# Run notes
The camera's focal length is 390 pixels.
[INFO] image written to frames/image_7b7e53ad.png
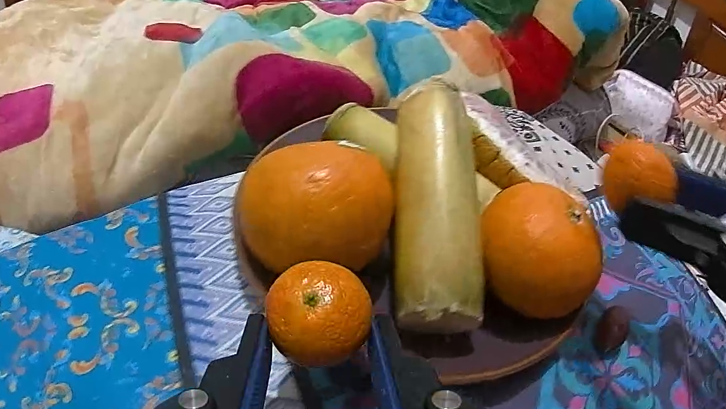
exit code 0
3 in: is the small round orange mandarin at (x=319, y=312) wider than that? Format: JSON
{"value": false}
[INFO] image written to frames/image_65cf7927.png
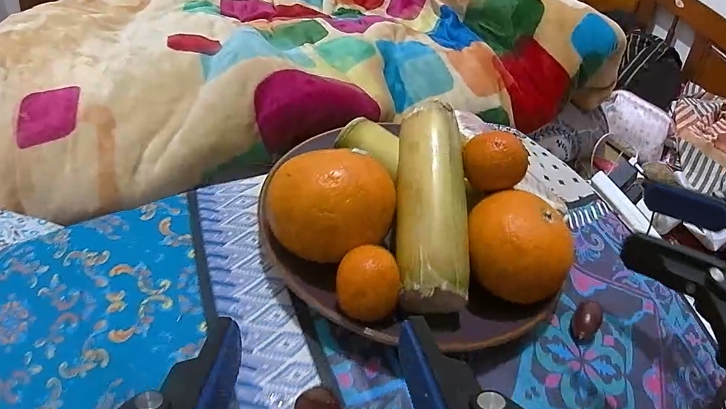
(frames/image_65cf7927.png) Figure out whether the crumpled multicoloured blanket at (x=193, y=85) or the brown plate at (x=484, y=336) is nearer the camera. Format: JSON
{"value": "brown plate"}
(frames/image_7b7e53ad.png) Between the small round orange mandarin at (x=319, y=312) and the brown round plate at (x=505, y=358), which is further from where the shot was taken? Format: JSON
{"value": "brown round plate"}
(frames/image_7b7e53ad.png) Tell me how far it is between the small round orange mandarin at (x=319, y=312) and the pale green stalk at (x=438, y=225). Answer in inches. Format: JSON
{"value_in": 2.4}
